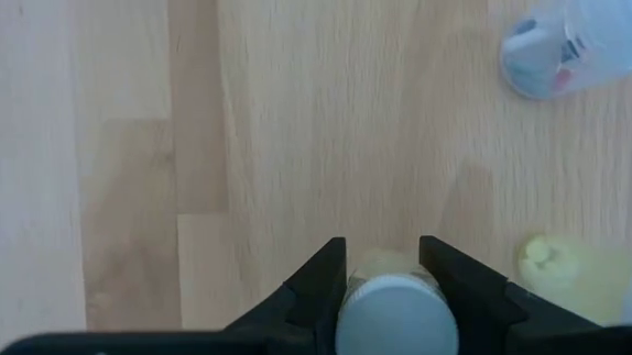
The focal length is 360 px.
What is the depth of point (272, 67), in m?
0.136
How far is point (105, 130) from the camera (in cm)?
17.7
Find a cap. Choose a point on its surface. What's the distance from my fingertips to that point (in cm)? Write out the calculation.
Where the fingertips would meet: pixel (380, 256), depth: about 10.9 cm
Cap: pixel (398, 328), depth: about 7.4 cm
Ahead = object depth - fingertip depth = 7.4 - 10.9 = -3.5 cm
Right of the fingertips: about 0.0 cm
Down from the fingertips: about 0.9 cm
Total distance = sqrt(ahead^2 + right^2 + down^2) = sqrt((-3.5)^2 + 0.0^2 + 0.9^2) = 3.6 cm
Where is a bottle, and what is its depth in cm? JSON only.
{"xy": [581, 42], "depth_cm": 9.9}
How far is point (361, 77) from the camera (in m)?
0.138
